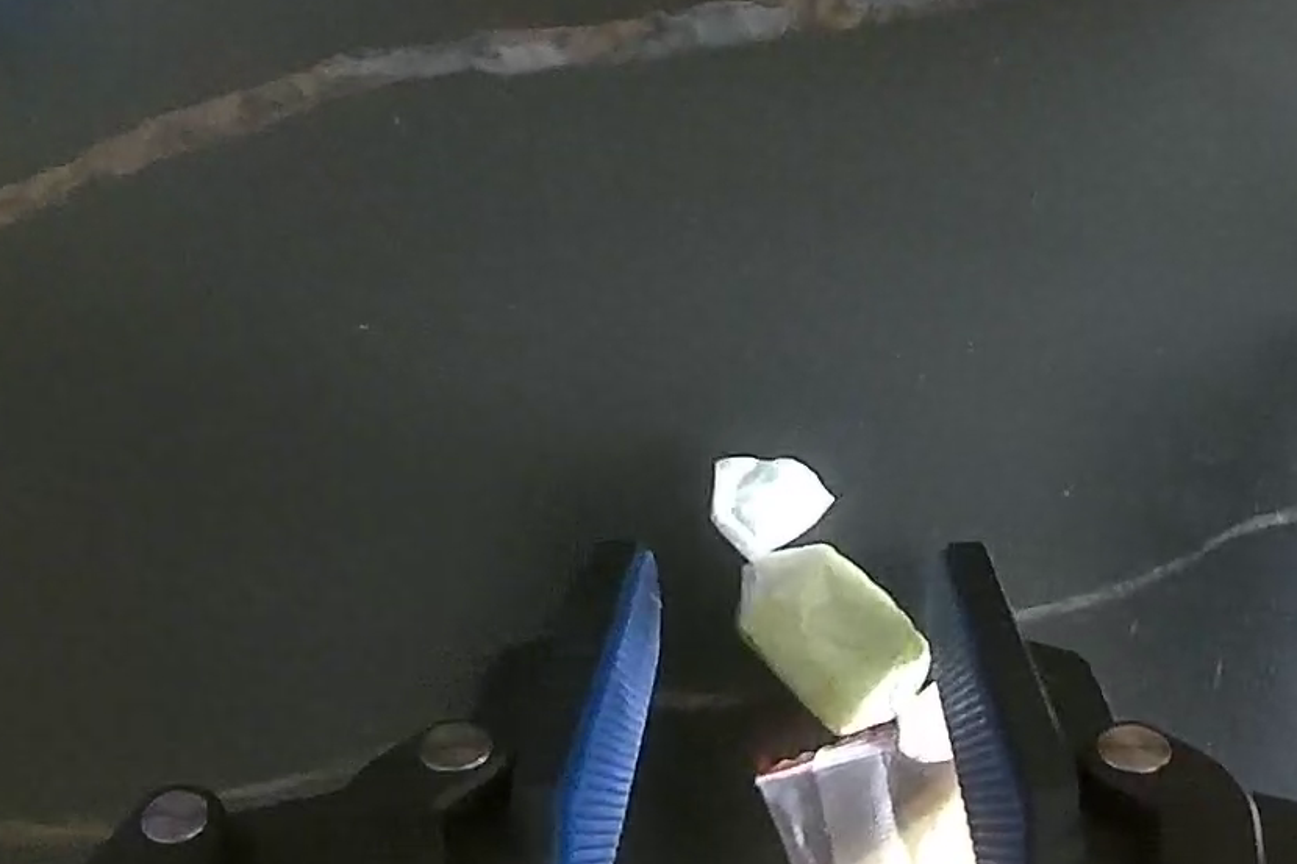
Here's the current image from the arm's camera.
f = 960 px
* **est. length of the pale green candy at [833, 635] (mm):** 28
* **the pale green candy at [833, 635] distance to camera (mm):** 124
